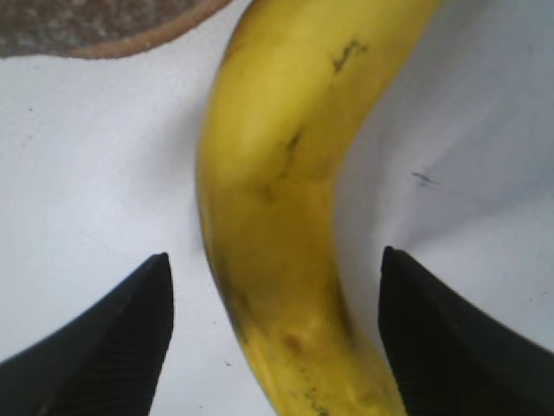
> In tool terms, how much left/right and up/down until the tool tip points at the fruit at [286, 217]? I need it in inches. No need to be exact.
Shift it 0 in right and 1 in up.
